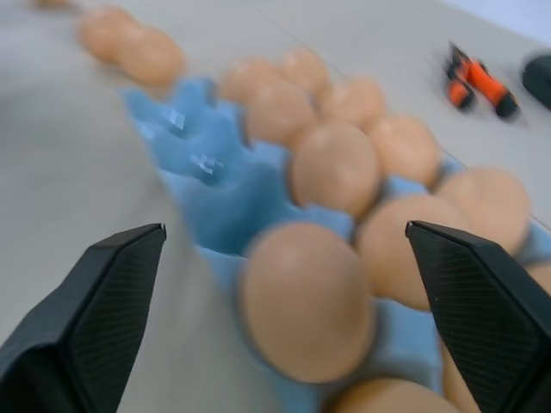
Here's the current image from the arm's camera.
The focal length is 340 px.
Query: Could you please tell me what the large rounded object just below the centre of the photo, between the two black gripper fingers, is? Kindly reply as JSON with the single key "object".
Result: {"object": "egg"}
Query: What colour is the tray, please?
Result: The tray is blue.
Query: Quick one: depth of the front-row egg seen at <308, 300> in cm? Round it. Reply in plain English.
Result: In camera coordinates, the front-row egg seen at <308, 300> has a depth of 11 cm.
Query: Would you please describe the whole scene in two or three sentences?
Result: A blue tray holding many brown eggs sits on a pale grey surface, with some of its hollows empty on the left side. More eggs lie on the surface towards the upper left, and a small orange and black object is at the upper right. Two black ribbed gripper fingers reach in from the lower corners.
